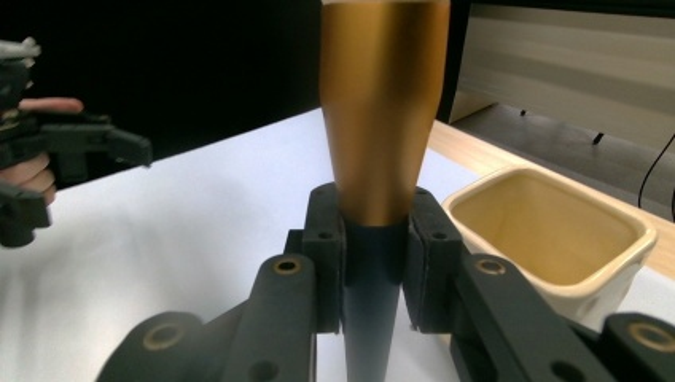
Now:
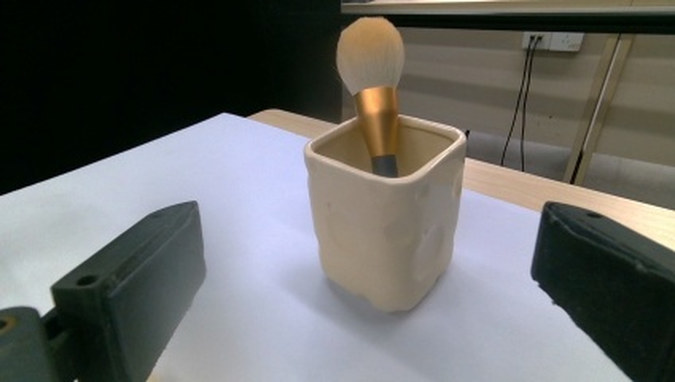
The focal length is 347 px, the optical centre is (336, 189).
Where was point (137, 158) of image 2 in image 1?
[256, 144]
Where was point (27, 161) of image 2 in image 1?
[166, 127]
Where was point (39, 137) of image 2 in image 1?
[176, 107]
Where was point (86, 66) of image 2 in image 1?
[220, 43]
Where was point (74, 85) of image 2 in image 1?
[208, 60]
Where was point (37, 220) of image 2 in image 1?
[173, 197]
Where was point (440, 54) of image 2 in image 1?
[585, 41]
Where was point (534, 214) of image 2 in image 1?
out of view
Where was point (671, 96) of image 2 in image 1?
out of view
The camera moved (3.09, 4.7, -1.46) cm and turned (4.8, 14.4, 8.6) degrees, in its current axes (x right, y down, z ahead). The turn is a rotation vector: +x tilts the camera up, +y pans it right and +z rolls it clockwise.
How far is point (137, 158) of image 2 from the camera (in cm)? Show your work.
Match in image 1: (256, 144)
Lens distortion: small
With the camera's turn undone = (256, 144) rotated by (-4.8, -14.4, -8.6) degrees = (153, 191)
Parallax in y = 191 − 158 = 33 px
Pixels from centre = 191 − 189 = 2 px
Depth = (focal length × move down − pixels from centre × move ahead) / parallax = (347 × 4.7 − 2 × (-1.46)) / 33 = (1630.9 − (-2.92)) / 33 = 1633.82 / 33 = 49.5 cm
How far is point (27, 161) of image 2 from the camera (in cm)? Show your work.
Match in image 1: (166, 127)
Lens distortion: small
With the camera's turn undone = (166, 127) rotated by (-4.8, -14.4, -8.6) degrees = (35, 186)
Parallax in y = 186 − 161 = 25 px
Pixels from centre = 186 − 189 = -3 px
Depth = (focal length × move down − pixels from centre × move ahead) / parallax = (347 × 4.7 − (-3) × (-1.46)) / 25 = (1630.9 − 4.38) / 25 = 1626.52 / 25 = 65.1 cm
